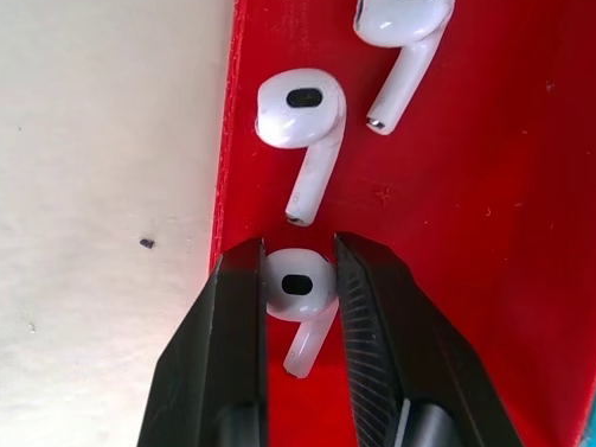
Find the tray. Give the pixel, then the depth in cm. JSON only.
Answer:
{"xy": [518, 224], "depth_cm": 11.2}

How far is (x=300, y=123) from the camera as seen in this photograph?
0.287 ft

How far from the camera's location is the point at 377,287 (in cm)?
7.5

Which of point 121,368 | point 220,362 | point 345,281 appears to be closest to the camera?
point 220,362

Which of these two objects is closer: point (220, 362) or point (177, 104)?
point (220, 362)

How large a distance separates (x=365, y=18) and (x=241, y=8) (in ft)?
0.086

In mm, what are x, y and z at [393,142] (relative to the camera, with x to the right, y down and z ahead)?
(21, -18, 105)

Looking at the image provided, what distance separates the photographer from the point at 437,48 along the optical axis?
0.099 meters

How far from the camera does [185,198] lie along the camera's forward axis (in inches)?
4.14

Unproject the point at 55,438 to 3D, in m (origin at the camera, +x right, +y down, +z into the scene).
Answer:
(-0.062, 0.055, 0.118)

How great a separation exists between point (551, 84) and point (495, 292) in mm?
50

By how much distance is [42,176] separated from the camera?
0.327 feet

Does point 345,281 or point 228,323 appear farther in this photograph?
point 345,281

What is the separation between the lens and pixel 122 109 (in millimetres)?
98

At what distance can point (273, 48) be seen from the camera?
98 mm

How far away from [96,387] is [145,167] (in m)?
0.057

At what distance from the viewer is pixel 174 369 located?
0.211ft

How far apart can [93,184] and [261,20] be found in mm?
51
